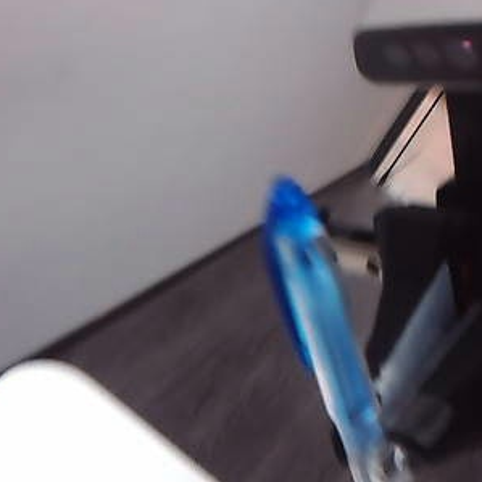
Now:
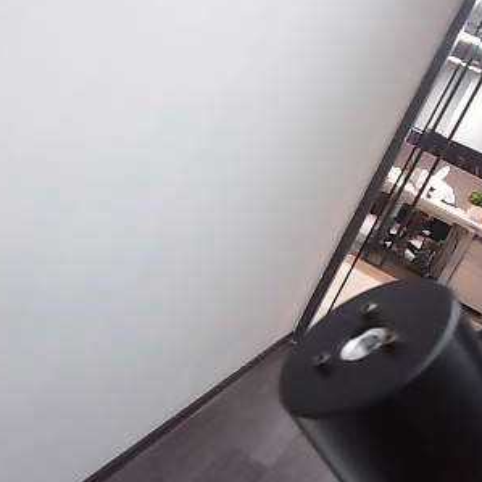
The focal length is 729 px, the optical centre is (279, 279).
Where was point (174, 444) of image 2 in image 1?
[242, 259]
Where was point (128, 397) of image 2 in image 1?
[203, 207]
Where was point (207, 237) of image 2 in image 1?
[294, 47]
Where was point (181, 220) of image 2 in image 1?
[271, 23]
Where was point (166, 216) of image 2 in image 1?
[257, 18]
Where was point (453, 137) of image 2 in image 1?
out of view
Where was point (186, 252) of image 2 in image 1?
[272, 61]
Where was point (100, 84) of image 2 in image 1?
out of view
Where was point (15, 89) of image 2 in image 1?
out of view
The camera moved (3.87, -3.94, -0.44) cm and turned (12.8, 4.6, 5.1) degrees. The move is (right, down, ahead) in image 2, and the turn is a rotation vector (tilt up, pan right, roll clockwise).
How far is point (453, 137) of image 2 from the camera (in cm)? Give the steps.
Same point in image 1: out of view, so can't triangulate
Depth by eye ≈ 470.5 cm
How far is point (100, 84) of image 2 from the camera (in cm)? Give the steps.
Same point in image 1: out of view, so can't triangulate
Depth by eye ≈ 102.7 cm
